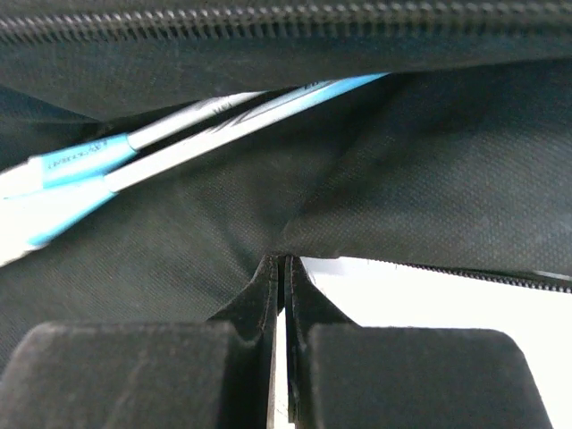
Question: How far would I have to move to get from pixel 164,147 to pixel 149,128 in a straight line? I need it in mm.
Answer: It comes to 10 mm.

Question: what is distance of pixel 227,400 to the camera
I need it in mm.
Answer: The depth is 36 mm.

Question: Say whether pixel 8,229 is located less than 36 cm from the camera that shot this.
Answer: Yep.

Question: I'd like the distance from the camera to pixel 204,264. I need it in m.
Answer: The camera is 0.16 m from pixel 204,264.

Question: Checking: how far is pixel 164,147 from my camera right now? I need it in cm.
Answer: Approximately 14 cm.

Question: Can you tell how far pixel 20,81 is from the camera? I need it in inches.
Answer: Maybe 4 in.

